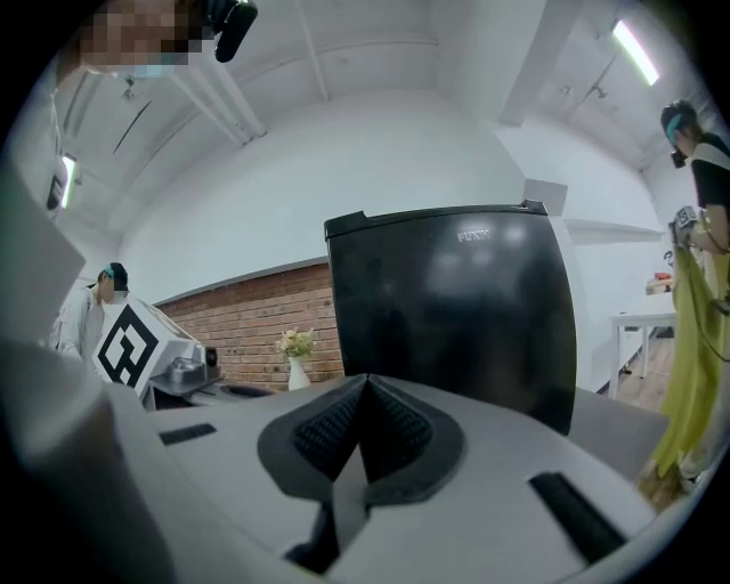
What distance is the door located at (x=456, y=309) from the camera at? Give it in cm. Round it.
21
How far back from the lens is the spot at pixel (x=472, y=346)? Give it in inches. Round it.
8
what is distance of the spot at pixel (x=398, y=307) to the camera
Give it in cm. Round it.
21
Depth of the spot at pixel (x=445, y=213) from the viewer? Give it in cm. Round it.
22
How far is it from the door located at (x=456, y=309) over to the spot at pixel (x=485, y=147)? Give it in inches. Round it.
51
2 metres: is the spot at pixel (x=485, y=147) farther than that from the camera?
nope
